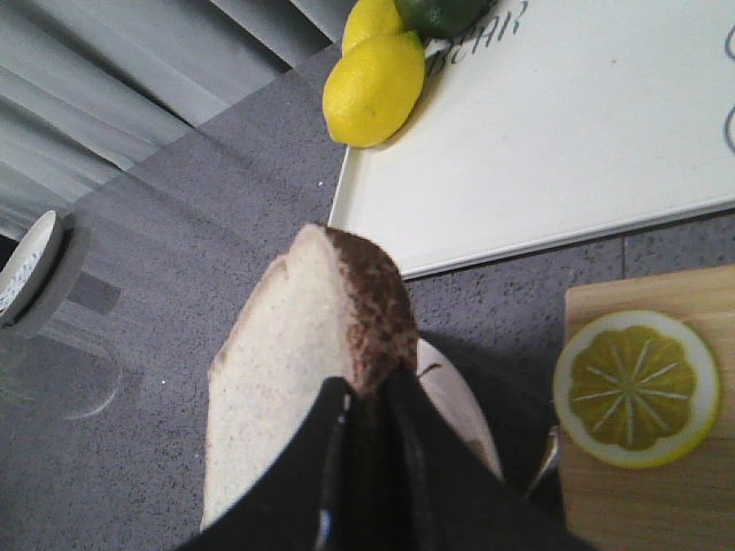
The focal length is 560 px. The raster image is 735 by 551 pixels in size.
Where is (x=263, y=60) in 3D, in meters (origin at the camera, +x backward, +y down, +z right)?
(-0.657, -0.234, -0.116)

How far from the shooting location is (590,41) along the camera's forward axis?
33.5 centimetres

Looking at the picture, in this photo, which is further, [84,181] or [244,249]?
[84,181]

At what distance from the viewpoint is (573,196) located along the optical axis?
28.8cm

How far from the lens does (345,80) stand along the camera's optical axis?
40.1cm

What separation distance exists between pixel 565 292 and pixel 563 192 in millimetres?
59

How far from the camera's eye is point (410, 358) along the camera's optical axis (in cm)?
11.9

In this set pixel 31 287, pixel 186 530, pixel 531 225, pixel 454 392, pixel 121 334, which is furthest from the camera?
pixel 31 287

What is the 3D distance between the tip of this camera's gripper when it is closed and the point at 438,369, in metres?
0.142

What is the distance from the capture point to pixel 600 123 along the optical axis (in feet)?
0.988

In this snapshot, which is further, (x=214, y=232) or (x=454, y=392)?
(x=214, y=232)

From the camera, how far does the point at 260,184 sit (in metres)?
0.558

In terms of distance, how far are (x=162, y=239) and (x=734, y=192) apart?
582 millimetres

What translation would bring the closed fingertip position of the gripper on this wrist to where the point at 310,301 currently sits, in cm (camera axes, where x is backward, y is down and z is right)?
(-3.4, -2.2, -1.7)

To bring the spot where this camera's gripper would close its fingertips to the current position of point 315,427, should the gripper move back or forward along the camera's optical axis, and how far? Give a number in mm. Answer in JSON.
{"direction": "back", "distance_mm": 26}

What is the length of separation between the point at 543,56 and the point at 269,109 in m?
0.352

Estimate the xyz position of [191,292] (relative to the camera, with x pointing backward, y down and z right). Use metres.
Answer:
(-0.545, 0.029, -0.166)

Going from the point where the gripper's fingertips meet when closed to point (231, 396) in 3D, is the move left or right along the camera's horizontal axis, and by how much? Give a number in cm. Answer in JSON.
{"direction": "left", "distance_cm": 4.7}

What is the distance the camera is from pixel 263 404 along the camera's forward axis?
0.166m

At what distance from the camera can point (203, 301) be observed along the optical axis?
1.696ft

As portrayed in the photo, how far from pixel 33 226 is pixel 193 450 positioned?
0.922 meters

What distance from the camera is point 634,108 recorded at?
0.953 ft

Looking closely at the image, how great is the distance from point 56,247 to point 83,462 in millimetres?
552

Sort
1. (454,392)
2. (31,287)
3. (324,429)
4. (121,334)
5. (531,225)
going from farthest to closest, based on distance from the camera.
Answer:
(31,287) > (121,334) > (531,225) > (454,392) > (324,429)

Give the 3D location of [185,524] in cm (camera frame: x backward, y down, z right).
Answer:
(-37.7, 17.3, -11.8)

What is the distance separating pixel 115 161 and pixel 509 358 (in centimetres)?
80.5

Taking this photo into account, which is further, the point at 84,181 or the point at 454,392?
the point at 84,181
